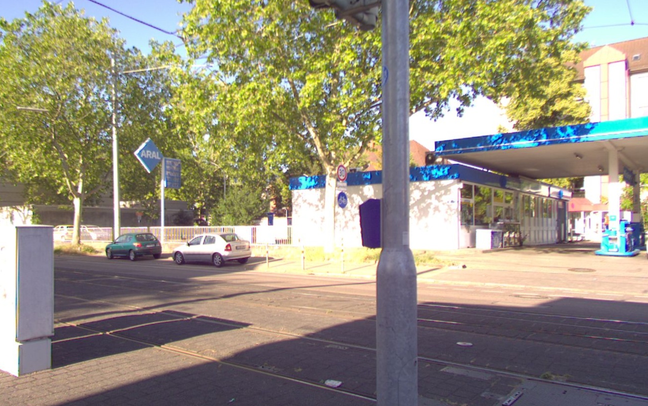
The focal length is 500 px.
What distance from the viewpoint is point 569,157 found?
85.8 feet

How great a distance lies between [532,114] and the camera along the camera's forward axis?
5184cm

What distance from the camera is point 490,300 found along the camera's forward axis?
993cm

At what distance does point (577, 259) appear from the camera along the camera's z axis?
20.2 meters

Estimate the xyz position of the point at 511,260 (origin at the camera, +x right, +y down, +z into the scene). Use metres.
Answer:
(6.96, 2.12, 19.72)

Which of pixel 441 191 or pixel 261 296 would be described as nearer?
pixel 261 296

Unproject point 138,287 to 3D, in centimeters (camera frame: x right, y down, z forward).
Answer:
(-446, 197, 1149)

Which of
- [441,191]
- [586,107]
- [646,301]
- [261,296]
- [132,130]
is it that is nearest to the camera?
[261,296]

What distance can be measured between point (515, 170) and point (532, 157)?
5.46 metres

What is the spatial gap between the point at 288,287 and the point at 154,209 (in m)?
41.0

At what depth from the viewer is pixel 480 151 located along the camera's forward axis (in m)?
23.0

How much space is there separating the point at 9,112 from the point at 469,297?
27.2 metres

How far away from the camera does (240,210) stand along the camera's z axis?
104 ft

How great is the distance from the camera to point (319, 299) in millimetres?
9446

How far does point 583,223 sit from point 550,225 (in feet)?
49.1

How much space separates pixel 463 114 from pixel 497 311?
1454 centimetres

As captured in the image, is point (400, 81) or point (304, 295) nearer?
point (400, 81)

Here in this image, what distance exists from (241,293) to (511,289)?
700cm

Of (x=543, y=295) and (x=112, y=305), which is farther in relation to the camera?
(x=543, y=295)

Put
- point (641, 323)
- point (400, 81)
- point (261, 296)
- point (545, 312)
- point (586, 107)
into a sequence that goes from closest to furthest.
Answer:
1. point (400, 81)
2. point (641, 323)
3. point (545, 312)
4. point (261, 296)
5. point (586, 107)

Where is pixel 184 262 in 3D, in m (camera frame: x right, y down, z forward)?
(-6.36, 2.62, 22.06)

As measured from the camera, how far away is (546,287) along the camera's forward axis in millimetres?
13801

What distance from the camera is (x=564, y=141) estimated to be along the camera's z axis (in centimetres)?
2117
